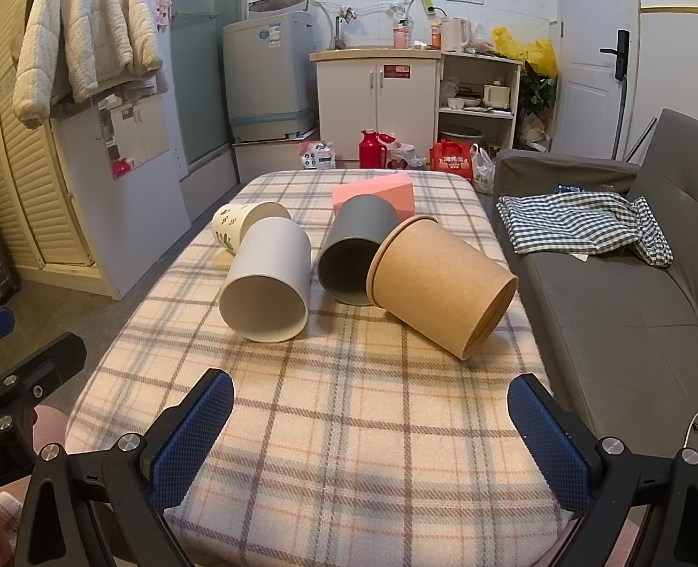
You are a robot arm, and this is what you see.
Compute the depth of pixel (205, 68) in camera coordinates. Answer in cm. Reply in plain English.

The depth of pixel (205, 68) is 149.4 centimetres.

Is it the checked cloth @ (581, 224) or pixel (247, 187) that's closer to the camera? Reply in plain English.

From the camera's viewpoint, the closer of the checked cloth @ (581, 224) and pixel (247, 187) is pixel (247, 187).

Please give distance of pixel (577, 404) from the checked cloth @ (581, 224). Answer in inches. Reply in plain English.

The checked cloth @ (581, 224) lies at a distance from pixel (577, 404) of about 21.7 inches.

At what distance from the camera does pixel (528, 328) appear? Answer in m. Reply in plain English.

Relative to the camera, pixel (528, 328) sits at a depth of 0.261 metres.

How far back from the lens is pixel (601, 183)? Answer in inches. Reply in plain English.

The distance from the camera to pixel (601, 183) is 33.6 inches.

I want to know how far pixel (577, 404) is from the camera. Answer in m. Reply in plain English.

Measured from the camera, pixel (577, 404) is 0.410 metres away.

